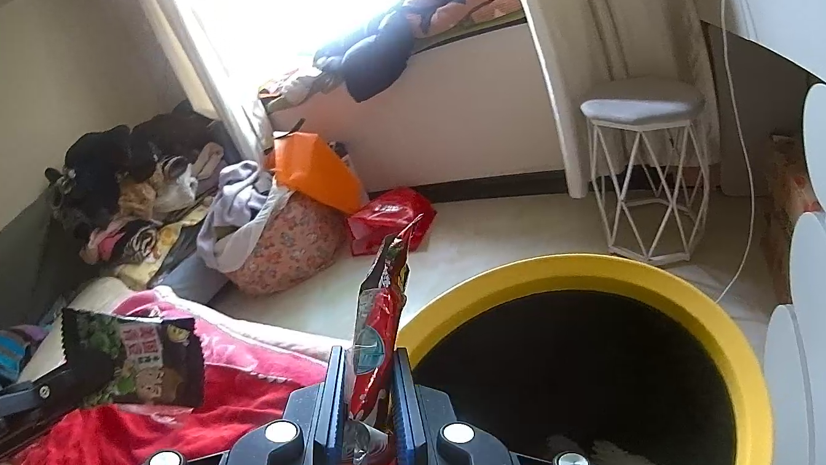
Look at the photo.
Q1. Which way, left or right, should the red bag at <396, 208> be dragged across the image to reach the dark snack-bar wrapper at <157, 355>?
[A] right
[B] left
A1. [B]

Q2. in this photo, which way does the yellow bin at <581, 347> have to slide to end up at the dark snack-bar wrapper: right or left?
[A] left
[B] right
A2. [A]

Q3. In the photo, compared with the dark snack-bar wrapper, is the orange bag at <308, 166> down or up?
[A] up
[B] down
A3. [A]

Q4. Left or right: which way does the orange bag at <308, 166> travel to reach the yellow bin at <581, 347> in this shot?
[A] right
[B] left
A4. [A]

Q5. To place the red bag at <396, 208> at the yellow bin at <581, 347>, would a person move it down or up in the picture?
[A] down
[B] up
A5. [A]

